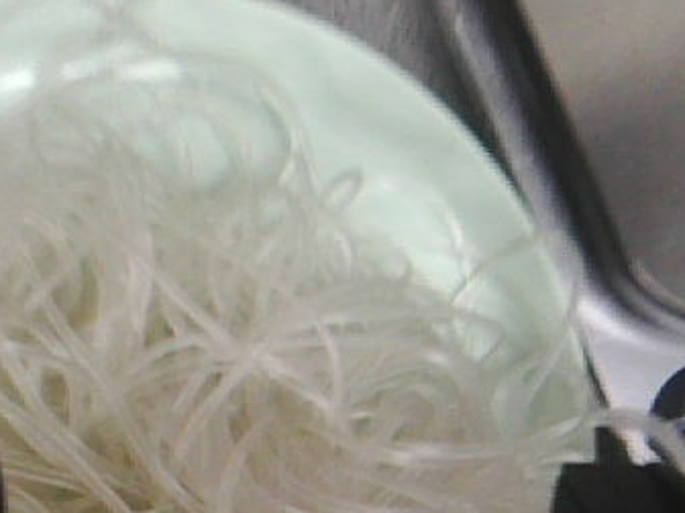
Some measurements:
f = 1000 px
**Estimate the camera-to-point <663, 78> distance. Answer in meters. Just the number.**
0.205

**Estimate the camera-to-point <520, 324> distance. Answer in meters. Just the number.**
0.203

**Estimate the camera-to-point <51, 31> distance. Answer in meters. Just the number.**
0.201

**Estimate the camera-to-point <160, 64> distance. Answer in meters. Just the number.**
0.209

